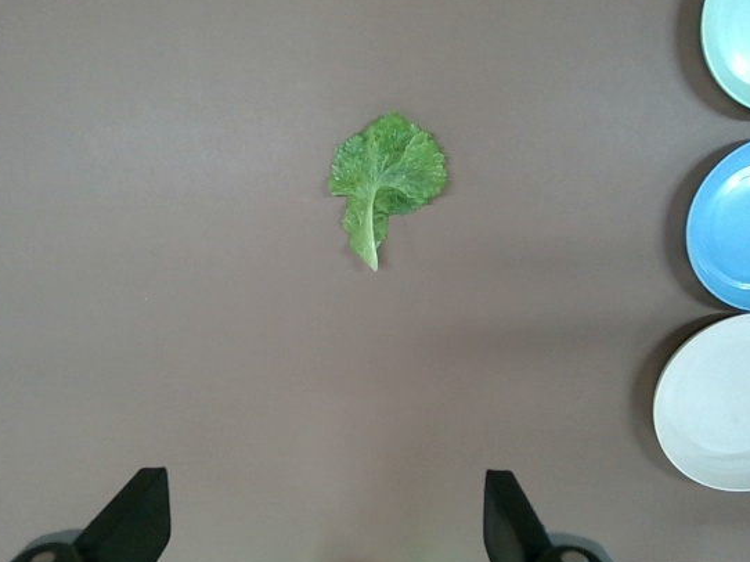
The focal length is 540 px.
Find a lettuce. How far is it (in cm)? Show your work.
Pixel: (388, 170)
Opposite edges: (343, 225), (421, 128)
Apparent size = sqrt((421 - 343)**2 + (225 - 128)**2) = 124 px
Physical size ~ 14.0 cm
Depth = focal length * physical size / apparent size = 540 * 14.0 / 124 = 61.0 cm
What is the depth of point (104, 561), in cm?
11.5
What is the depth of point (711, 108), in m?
0.59
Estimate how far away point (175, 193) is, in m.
0.63
